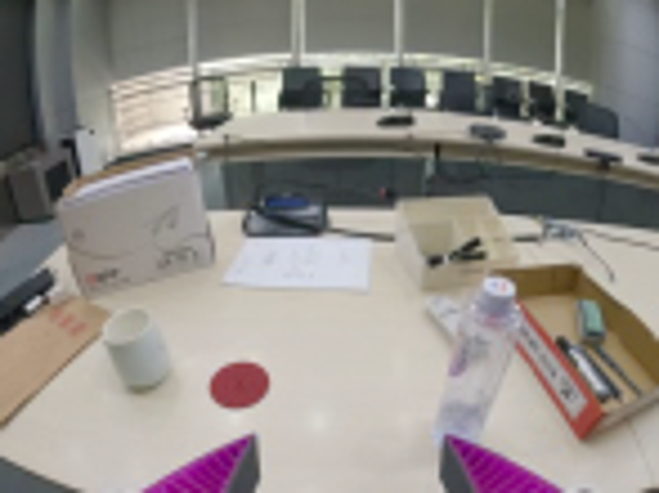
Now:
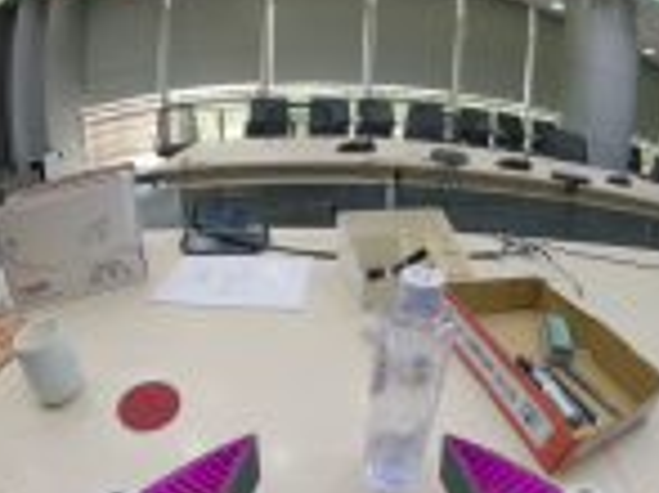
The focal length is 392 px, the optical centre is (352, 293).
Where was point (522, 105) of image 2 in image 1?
[553, 74]
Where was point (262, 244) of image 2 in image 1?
[321, 226]
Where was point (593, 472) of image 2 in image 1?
[617, 442]
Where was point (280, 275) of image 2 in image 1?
[342, 257]
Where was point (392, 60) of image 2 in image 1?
[422, 29]
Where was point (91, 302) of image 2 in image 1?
[162, 286]
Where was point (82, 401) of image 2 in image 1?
[172, 383]
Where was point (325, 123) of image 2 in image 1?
[360, 92]
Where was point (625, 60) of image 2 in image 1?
[653, 36]
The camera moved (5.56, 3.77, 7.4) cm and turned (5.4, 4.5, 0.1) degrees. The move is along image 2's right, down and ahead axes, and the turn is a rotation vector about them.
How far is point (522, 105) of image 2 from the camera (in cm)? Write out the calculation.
In image 1: (553, 74)
Lens distortion: too large to triangulate
Depth by eye: about 539.3 cm
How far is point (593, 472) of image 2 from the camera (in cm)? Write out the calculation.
In image 1: (617, 442)
Lens distortion: too large to triangulate
Depth by eye: about 36.6 cm
